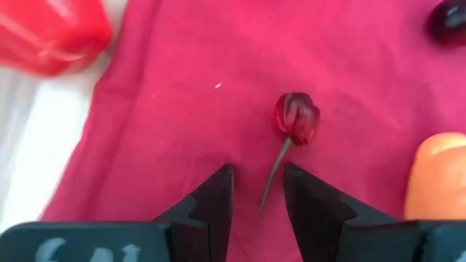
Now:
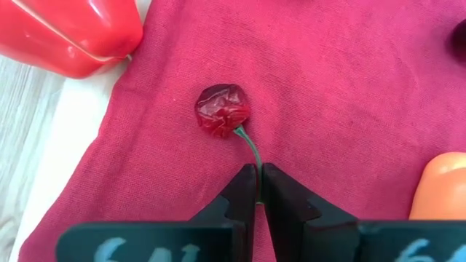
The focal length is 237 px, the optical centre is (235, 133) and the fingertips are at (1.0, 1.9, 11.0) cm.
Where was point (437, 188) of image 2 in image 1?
[430, 169]
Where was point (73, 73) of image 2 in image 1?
[43, 72]
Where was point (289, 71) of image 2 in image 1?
[272, 62]
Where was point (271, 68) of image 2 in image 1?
[253, 61]
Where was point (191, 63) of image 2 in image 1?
[170, 61]
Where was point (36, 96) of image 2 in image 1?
[12, 98]
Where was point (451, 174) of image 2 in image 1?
[442, 155]
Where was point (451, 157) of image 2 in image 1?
[442, 138]
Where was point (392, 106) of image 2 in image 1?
[376, 89]
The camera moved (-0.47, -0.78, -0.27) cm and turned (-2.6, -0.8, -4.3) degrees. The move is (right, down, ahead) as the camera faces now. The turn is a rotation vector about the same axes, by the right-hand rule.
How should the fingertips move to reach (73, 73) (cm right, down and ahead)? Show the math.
Match in image 1: (43, 72)
Lens distortion: small
With the camera's turn undone = (43, 72) rotated by (2.6, 0.8, 4.3) degrees = (51, 47)
Parallax in y = 47 − 73 = -26 px
Pixels from centre = 47 − 133 = -86 px
Depth = (focal length × move down − pixels from centre × move ahead) / parallax = (237 × (-0.78) − (-86) × (-0.27)) / (-26) = (-184.86 − 23.22) / (-26) = -208.08 / (-26) = 8.0 cm
Right of the camera = (x − centre x) × depth / focal length = (73 − 235) × 8.0 / 237 = -5.5 cm
Down from the camera = (y − centre y) × depth / focal length = (73 − 133) × 8.0 / 237 = -2.0 cm
Offset = (right, down, depth) − fingertips = (-5.5, -2.0, 8.0) − (1.0, 1.9, 11.0) = (-6.5, -3.9, -3.0) cm
Between the fingers? no
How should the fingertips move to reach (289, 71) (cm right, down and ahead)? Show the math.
Match in image 1: (272, 62)
Lens distortion: small
With the camera's turn undone = (272, 62) rotated by (2.6, 0.8, 4.3) degrees = (282, 53)
Parallax in y = 53 − 71 = -18 px
Pixels from centre = 53 − 133 = -80 px
Depth = (focal length × move down − pixels from centre × move ahead) / parallax = (237 × (-0.78) − (-80) × (-0.27)) / (-18) = (-184.86 − 21.6) / (-18) = -206.46 / (-18) = 11.5 cm
Right of the camera = (x − centre x) × depth / focal length = (289 − 235) × 11.5 / 237 = 2.6 cm
Down from the camera = (y − centre y) × depth / focal length = (71 − 133) × 11.5 / 237 = -3.0 cm
Offset = (right, down, depth) − fingertips = (2.6, -3.0, 11.5) − (1.0, 1.9, 11.0) = (1.6, -4.9, 0.5) cm
Between the fingers? no
